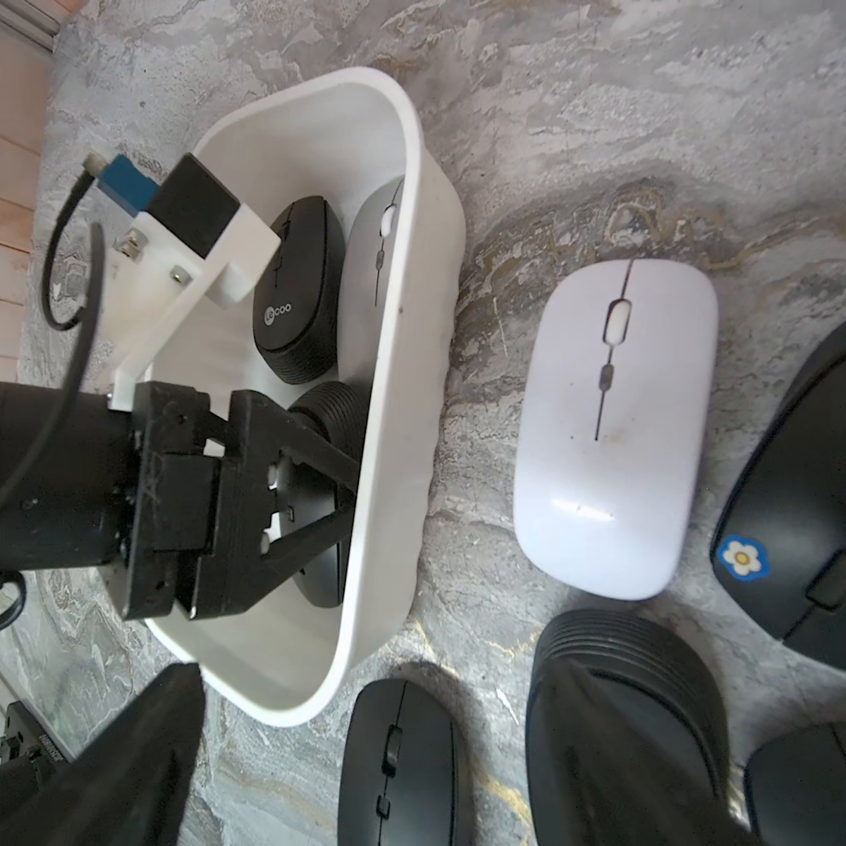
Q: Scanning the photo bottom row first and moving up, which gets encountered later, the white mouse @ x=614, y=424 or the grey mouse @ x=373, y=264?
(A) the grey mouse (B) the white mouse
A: A
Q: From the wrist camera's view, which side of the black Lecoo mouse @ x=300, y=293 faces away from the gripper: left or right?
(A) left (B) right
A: A
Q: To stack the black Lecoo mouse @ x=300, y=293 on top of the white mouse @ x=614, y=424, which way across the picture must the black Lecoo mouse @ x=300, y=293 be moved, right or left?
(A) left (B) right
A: B
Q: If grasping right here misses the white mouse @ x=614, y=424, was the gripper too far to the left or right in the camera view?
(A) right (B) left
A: B
